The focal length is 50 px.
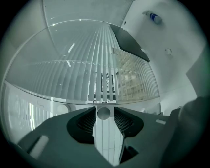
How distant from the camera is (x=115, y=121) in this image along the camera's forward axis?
0.280 feet

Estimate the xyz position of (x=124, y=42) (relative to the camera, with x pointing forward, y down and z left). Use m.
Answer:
(0.232, -0.239, -0.115)

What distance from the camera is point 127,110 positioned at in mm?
70

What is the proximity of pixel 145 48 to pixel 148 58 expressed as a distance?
94mm

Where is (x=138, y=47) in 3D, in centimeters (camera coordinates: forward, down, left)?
(27.2, -26.0, -24.7)

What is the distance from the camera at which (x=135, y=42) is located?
30.4 cm

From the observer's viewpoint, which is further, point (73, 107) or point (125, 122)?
point (73, 107)

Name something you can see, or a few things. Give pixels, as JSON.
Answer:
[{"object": "small round grey knob", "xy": [103, 112]}]

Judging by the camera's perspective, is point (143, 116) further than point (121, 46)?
No

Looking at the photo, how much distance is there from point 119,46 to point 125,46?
0.114ft

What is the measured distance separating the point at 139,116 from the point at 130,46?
33.3cm

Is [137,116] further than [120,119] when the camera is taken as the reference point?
No

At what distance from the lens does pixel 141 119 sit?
42 millimetres

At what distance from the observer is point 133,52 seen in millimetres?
214

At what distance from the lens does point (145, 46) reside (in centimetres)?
26.1

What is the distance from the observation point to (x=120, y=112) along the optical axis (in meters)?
0.072

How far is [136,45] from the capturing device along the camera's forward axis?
27.5 centimetres
